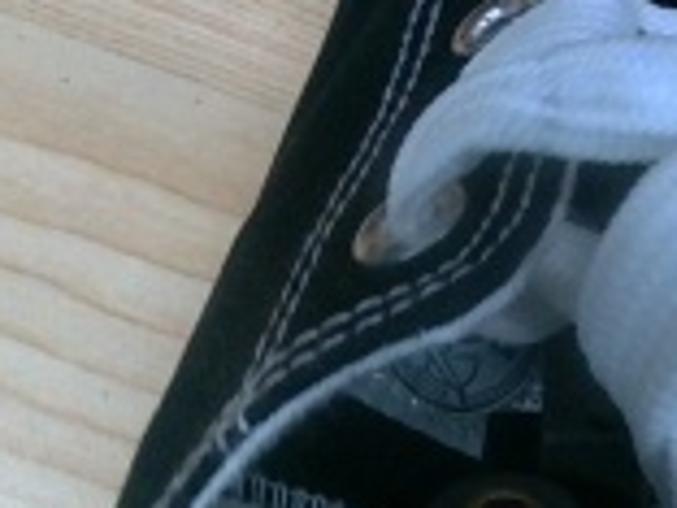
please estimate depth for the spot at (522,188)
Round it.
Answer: 0.08 m.
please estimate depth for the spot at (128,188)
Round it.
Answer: 0.16 m.
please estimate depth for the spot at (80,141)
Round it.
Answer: 0.17 m.
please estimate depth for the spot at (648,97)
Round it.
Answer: 0.08 m.
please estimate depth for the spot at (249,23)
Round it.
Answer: 0.17 m.
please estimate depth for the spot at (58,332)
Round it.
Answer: 0.16 m.
